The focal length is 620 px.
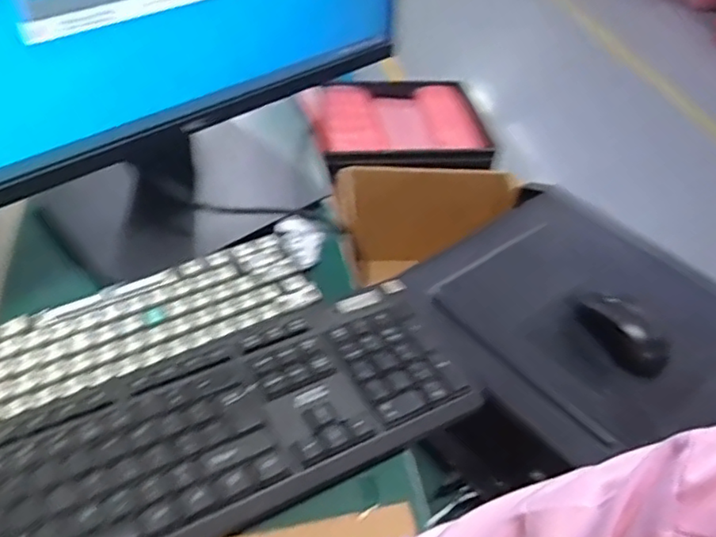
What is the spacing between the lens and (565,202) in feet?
2.77

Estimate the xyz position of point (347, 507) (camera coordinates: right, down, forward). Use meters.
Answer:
(-0.007, 0.158, 0.409)

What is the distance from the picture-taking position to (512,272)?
0.72 meters

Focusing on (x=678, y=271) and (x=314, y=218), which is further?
(x=678, y=271)

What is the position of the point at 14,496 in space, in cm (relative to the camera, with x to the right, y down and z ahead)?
(-20.6, 13.7, 37.2)

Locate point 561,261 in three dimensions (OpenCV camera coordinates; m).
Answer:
(0.242, -0.008, 0.738)

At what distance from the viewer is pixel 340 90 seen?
1.77 metres

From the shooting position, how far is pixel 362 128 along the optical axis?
1812mm

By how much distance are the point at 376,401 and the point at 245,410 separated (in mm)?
93

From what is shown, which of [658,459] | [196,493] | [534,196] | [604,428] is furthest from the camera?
[534,196]

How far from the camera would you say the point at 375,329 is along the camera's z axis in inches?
19.30

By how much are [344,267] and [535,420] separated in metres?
0.23

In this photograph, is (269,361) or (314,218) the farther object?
(314,218)

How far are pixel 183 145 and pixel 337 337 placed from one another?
252mm

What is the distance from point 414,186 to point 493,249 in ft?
2.15

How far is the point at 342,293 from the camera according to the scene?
521mm

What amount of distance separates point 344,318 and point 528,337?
0.870ft

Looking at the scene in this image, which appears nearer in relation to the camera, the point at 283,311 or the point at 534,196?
the point at 283,311

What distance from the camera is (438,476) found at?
0.71m

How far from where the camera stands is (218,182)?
639 millimetres

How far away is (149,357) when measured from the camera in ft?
1.52

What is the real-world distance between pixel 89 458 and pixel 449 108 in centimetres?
153.7

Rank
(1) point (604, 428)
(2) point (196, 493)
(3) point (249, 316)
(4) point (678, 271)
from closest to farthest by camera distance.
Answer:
(2) point (196, 493), (3) point (249, 316), (1) point (604, 428), (4) point (678, 271)
